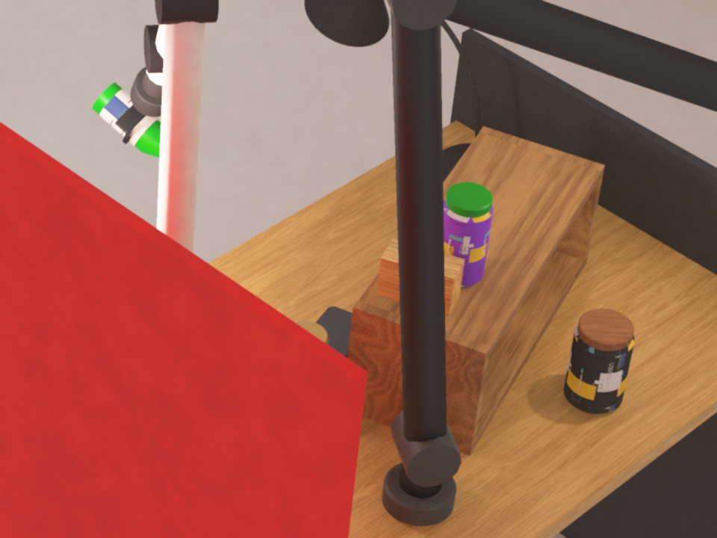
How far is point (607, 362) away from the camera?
326.0cm

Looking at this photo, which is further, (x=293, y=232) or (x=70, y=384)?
(x=293, y=232)

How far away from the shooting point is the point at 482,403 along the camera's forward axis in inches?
129.90

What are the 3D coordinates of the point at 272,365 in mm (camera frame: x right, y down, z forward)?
(-94, 105, 2627)

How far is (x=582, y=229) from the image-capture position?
353.5 cm

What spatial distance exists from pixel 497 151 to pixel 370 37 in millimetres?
392

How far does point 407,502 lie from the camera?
10.200ft

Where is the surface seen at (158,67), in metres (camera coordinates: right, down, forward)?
(-0.263, -0.265, 3.154)

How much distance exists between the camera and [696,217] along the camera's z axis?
3.573m

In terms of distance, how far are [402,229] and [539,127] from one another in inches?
36.73

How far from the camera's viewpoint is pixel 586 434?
10.803 ft

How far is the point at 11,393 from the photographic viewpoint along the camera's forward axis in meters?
3.055

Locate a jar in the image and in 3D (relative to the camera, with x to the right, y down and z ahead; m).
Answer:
(468, 227), at (0.145, -0.055, 3.158)

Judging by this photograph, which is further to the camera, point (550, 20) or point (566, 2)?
point (566, 2)

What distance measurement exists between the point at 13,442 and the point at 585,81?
2.381 m

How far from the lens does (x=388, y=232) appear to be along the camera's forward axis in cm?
360.7

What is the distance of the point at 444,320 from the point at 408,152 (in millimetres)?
276
